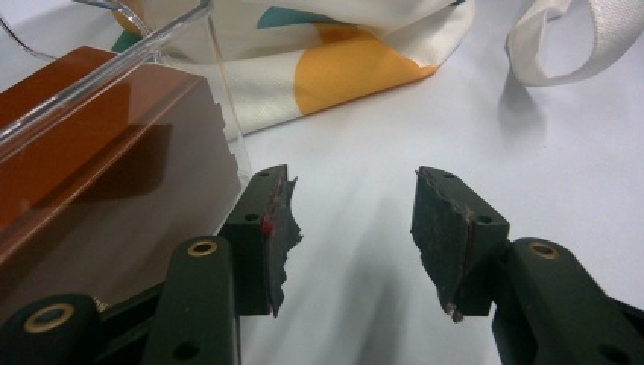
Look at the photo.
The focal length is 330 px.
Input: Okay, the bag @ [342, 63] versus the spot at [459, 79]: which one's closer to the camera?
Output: The bag @ [342, 63].
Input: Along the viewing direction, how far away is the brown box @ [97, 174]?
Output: Roughly 7.3 cm.
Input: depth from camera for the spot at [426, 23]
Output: Roughly 18.9 cm.
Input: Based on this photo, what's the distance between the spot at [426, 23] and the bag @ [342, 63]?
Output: Roughly 6.5 cm.
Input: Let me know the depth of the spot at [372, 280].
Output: Roughly 11.9 cm.
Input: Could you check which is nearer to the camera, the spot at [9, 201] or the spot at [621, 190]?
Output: The spot at [9, 201].
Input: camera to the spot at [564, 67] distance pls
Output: Roughly 19.9 cm.
